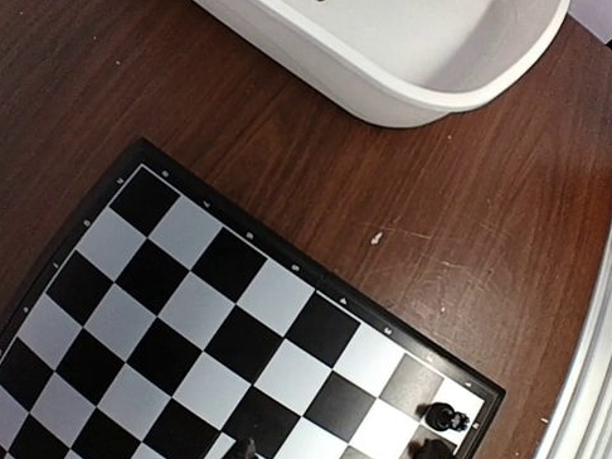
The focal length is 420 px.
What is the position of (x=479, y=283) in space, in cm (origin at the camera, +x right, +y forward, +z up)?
(11.8, 27.1, -3.6)

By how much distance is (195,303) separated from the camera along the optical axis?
22.5cm

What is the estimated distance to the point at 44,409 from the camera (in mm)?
195

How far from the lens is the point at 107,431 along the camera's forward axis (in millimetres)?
198

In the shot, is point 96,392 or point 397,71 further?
point 397,71

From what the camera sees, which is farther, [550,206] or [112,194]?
[550,206]

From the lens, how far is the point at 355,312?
23.7 cm

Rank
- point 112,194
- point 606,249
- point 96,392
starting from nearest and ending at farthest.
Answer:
point 96,392 → point 112,194 → point 606,249

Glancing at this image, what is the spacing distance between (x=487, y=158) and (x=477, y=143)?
0.046ft

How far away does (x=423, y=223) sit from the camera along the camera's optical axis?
27.6 centimetres

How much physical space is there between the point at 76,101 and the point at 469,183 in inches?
11.31

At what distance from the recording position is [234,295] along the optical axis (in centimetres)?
23.0

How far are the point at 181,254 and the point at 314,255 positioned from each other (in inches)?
3.13

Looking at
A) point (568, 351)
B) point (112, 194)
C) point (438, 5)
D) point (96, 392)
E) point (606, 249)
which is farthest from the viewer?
point (438, 5)

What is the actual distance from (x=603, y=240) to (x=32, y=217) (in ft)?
1.431

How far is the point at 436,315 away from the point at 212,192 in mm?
160

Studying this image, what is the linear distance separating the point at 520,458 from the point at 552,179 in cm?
21.9

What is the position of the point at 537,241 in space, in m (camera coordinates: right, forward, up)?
(0.174, 0.287, -0.008)

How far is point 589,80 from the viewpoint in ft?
1.149

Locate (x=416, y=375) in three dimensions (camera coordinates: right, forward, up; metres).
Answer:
(0.064, 0.232, -0.085)

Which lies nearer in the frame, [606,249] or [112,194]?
[112,194]

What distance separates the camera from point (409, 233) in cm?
27.3

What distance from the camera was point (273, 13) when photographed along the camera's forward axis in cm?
21.0
